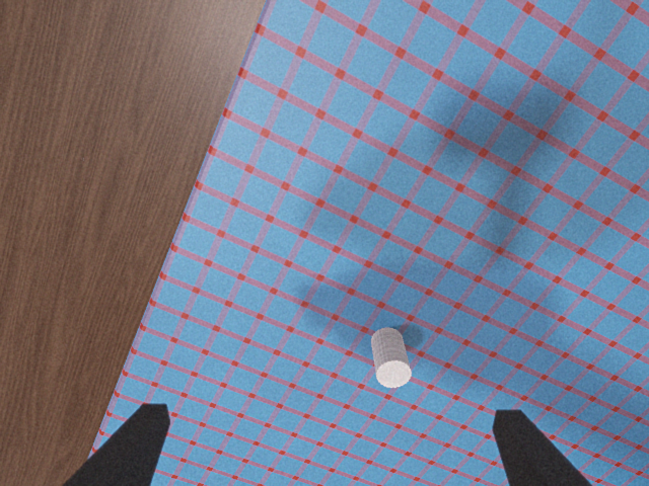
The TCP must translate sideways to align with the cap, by 2.9 centimetres to the right.
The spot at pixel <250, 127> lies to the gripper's left.
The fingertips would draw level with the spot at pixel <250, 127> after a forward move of 10.0 centimetres.
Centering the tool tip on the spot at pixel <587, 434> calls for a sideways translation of 15.8 centimetres to the right.
